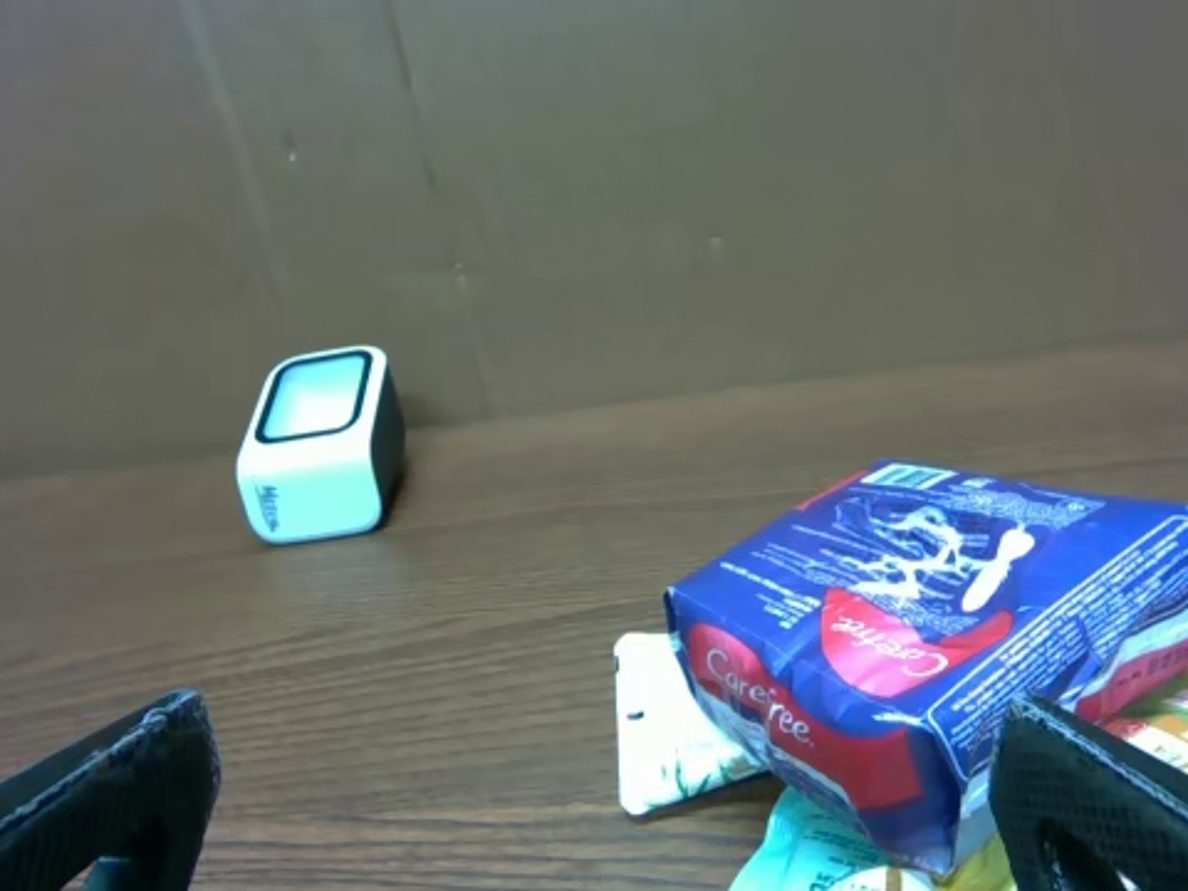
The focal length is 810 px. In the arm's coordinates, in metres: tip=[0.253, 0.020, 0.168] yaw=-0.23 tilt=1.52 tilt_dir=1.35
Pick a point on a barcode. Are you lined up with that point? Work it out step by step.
Barcode: pixel (899, 473)
Where the gripper would land, going straight down: below the picture
Error right in the picture ≈ 0.095 m
Error up in the picture ≈ 0.191 m
Picture right, in the arm's axes = (cos(yaw), sin(yaw)) = (cos(-0.23), sin(-0.23)) = (0.974, -0.228)
Picture up, in the arm's axes = (-sin(yaw), cos(yaw)) = (0.228, 0.974)
Move = error right × picture right + error up × picture up = 0.095 × (0.974, -0.228) + 0.191 × (0.228, 0.974) = (0.136, 0.164) m
Goal = tip + move = (0.253, 0.020) + (0.136, 0.164) = (0.389, 0.184) m
Length of the move = √(0.136² + 0.164²) = 0.213 m
Lined up (within 0.02 m)? 0.213 ≥ 0.02, so no
